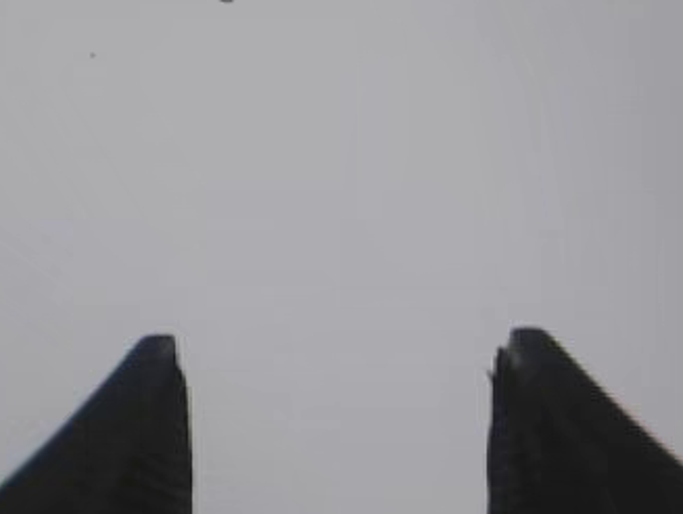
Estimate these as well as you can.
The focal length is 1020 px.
Q1. Order the spot at 665,228 and the spot at 176,21 by distance to the camera: which is closest?
A1. spot at 665,228

Q2. how far away is the spot at 289,17 from the camera in this shot
(Unit: cm) Leave out the unit.
A2. 44.2

Q3. Report the depth value at the spot at 333,393. (Unit: cm) Leave out the unit.
A3. 35.3

Q4. Using depth, how far is the spot at 228,268 from the spot at 44,308 in cm? Leave out the unit.
A4. 6.7

